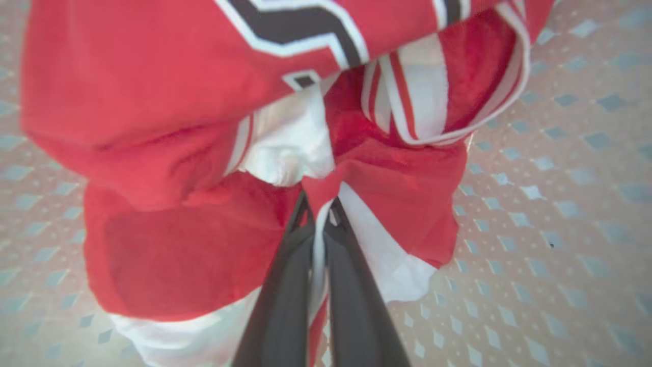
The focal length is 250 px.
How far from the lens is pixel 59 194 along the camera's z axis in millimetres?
194

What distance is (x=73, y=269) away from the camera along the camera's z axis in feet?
0.725
